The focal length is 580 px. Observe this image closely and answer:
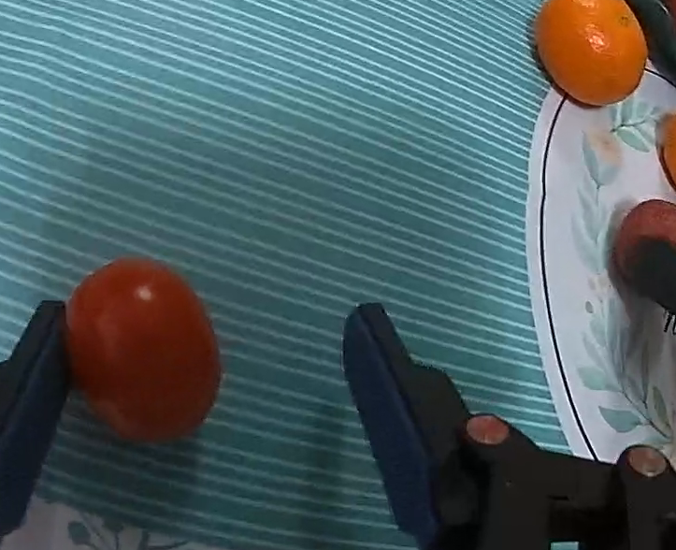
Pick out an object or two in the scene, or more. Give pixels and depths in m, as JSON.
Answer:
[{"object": "red tomato", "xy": [144, 349], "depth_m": 0.096}]

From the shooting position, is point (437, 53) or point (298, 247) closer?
point (298, 247)

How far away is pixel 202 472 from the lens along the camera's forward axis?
0.123m

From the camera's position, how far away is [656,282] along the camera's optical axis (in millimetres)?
159

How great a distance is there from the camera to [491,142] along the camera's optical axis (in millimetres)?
177

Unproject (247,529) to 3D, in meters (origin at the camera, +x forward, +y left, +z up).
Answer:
(0.124, 0.018, -0.060)

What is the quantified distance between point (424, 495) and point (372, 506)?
0.207ft

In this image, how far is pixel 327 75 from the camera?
0.519 ft

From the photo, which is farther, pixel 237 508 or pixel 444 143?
pixel 444 143

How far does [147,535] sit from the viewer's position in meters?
0.115

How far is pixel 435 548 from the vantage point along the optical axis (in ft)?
0.247

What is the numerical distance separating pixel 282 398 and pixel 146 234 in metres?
0.050

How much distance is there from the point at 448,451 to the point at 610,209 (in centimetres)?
14.6

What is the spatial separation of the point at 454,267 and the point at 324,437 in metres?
0.059

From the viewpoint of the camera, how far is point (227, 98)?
0.144 metres

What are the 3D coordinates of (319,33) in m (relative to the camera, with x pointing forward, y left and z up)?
(0.161, 0.004, 0.071)

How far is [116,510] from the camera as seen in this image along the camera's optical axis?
114 millimetres

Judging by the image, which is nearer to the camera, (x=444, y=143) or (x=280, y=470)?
(x=280, y=470)
